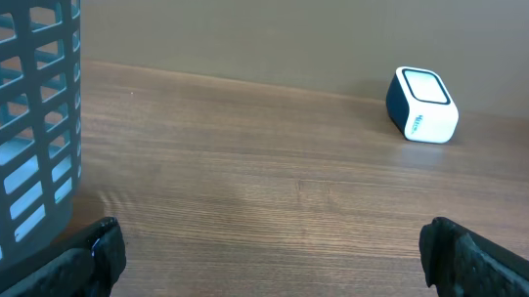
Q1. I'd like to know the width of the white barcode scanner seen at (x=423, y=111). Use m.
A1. Something like 0.116 m.

